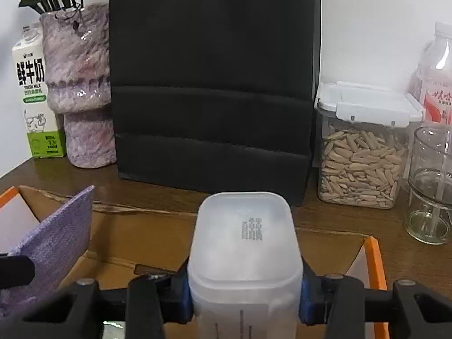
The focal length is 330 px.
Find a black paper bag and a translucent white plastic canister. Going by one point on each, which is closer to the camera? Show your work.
Black paper bag: pixel (215, 57), depth ≈ 34.0 cm
Translucent white plastic canister: pixel (246, 244), depth ≈ 11.1 cm
Comparison: 11.1 < 34.0
Answer: translucent white plastic canister
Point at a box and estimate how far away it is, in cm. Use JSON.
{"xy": [339, 248], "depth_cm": 23.1}
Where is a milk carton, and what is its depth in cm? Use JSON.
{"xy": [37, 97], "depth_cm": 45.4}
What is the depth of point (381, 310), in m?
0.09
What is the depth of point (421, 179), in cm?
32.2
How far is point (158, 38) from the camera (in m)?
0.35
